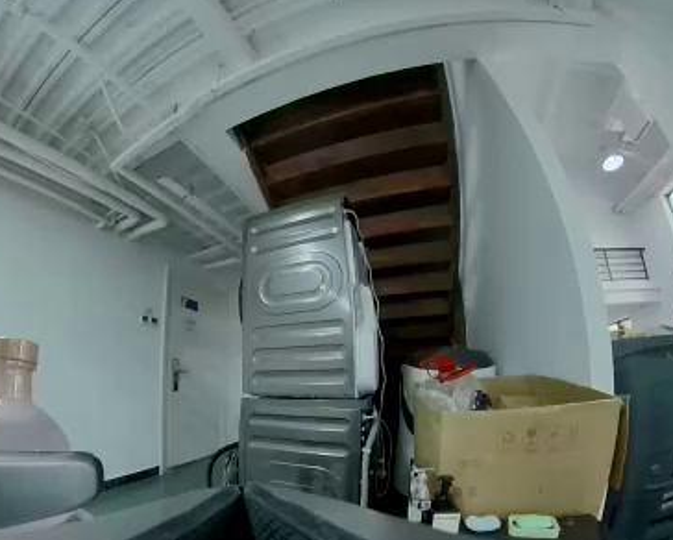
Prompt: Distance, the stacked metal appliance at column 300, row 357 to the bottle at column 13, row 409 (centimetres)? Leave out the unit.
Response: 101

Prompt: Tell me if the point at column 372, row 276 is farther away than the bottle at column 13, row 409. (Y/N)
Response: Y

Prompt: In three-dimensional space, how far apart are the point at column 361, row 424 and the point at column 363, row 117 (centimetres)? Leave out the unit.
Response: 163

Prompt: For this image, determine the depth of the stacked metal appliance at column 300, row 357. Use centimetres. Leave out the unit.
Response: 104

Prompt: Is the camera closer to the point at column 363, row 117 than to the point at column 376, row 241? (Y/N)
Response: Y

